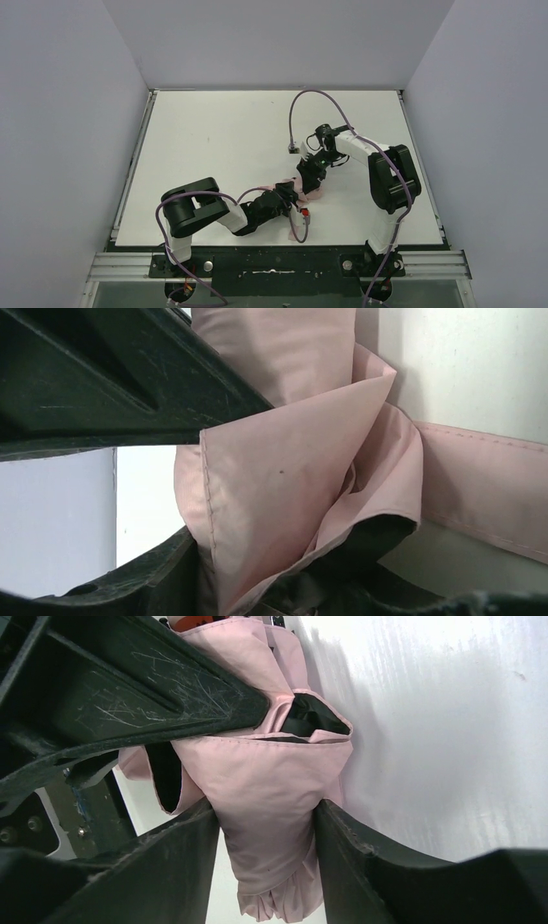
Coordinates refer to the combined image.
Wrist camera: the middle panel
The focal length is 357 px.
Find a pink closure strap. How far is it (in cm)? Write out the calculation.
Location: (524, 494)
Edge pixels: (509, 551), (530, 441)
Apparent size = sqrt((530 - 509)**2 + (551 - 441)**2) = 112 px
Actual size ~ 2.9 cm
Depth = focal length * actual size / apparent size = 357 * 2.9 / 112 = 9.2 cm
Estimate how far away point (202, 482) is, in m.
0.104
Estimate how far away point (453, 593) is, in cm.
10.8
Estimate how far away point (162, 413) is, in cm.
10.5
